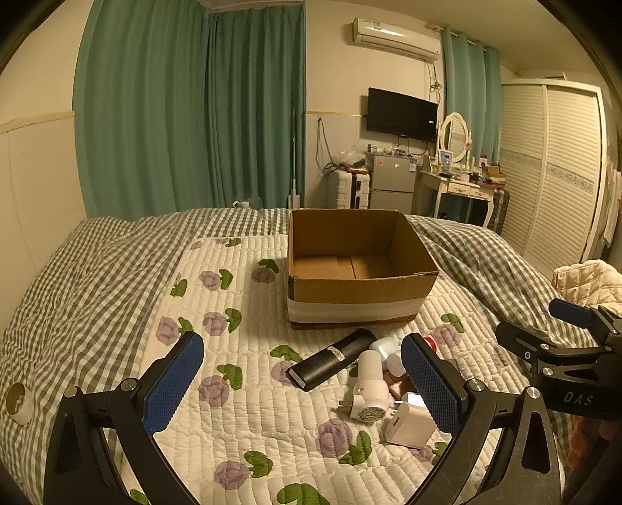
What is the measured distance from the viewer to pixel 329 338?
0.36m

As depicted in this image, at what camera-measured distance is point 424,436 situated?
19.4 cm

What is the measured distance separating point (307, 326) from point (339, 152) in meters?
2.05

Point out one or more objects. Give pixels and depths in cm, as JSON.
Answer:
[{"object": "black tube", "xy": [331, 359], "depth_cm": 30.1}]

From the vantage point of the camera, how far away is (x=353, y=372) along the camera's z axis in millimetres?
300

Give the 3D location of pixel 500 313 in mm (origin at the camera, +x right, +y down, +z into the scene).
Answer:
(357, 86, 314)

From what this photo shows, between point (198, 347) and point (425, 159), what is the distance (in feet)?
8.11

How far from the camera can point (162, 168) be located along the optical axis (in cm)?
123.5

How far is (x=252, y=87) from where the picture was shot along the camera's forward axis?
5.715ft

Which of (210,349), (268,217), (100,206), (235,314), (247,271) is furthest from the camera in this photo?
(100,206)

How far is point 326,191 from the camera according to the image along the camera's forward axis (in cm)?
223.7

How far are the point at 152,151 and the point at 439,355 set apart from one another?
5.140 feet

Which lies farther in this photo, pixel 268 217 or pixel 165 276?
pixel 268 217

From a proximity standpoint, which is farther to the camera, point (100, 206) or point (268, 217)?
point (100, 206)

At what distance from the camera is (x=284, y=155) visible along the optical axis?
211.8 cm

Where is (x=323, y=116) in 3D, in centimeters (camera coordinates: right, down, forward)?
(19.9, -137.6, 188.4)

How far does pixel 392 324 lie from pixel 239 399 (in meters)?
0.27

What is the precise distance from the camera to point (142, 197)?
3.695ft
